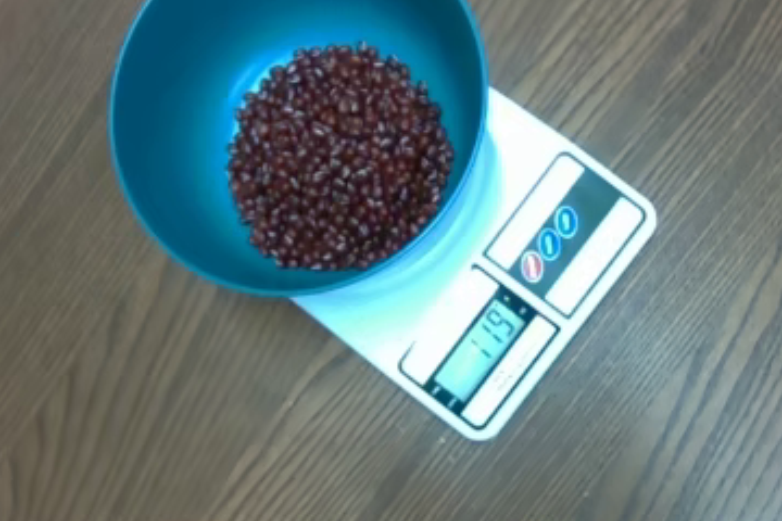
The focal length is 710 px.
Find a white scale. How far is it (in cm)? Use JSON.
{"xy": [463, 320], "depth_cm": 36.4}
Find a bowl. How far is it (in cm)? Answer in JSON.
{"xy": [231, 14], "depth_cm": 33.6}
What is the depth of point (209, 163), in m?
0.358
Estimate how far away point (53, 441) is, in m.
0.414
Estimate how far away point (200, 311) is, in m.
0.406
